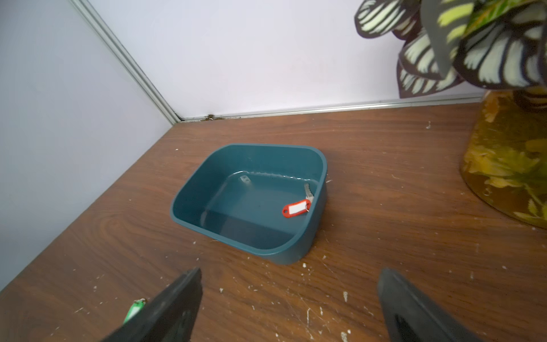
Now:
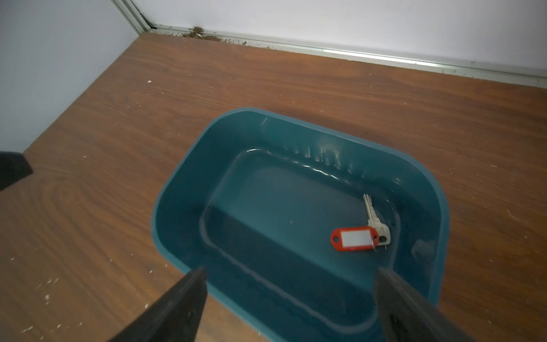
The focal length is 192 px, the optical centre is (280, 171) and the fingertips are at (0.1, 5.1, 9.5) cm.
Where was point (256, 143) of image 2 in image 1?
[239, 167]
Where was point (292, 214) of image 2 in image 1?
[261, 204]
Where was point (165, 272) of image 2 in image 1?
[176, 255]
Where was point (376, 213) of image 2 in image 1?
[311, 192]
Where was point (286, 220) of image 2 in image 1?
[257, 208]
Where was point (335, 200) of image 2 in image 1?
[287, 190]
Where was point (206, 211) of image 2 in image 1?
[205, 213]
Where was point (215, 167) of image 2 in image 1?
[212, 184]
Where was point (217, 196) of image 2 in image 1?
[213, 203]
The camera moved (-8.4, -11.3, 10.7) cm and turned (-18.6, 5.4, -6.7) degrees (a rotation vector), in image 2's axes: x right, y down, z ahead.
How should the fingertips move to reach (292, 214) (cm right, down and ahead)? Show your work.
In image 1: (261, 204)
Lens distortion: small
Without the rotation = (261, 204) rotated by (18.6, -5.4, 6.7) degrees = (242, 138)
Shift in y = 138 - 214 = -76 px
Pixels from centre = 138 - 171 = -33 px
Depth = (focal length * move down - pixels from centre * move ahead) / shift = (192 * (-11.3) - (-33) * 10.7) / (-76) = (-2169.6 - (-353.1)) / (-76) = -1816.5 / (-76) = 23.9 cm
Right of the camera: about 1.5 cm
Down from the camera: about 5.0 cm
Offset = (right, down, depth) - fingertips = (1.5, 5.0, 23.9) - (0.1, 5.1, 9.5) = (1.4, -0.1, 14.4) cm
Would the fingertips close on that exact spot? no
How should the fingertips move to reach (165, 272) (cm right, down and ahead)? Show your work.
In image 1: (176, 255)
Lens distortion: small
Without the rotation = (176, 255) rotated by (18.6, -5.4, 6.7) degrees = (155, 178)
Shift in y = 178 - 272 = -94 px
Pixels from centre = 178 - 171 = 7 px
Depth = (focal length * move down - pixels from centre * move ahead) / shift = (192 * (-11.3) - 7 * 10.7) / (-94) = (-2169.6 - 74.9) / (-94) = -2244.5 / (-94) = 23.9 cm
Right of the camera: about -14.5 cm
Down from the camera: about 11.7 cm
Offset = (right, down, depth) - fingertips = (-14.5, 11.7, 23.9) - (0.1, 5.1, 9.5) = (-14.6, 6.6, 14.4) cm
Would the fingertips close on that exact spot? no
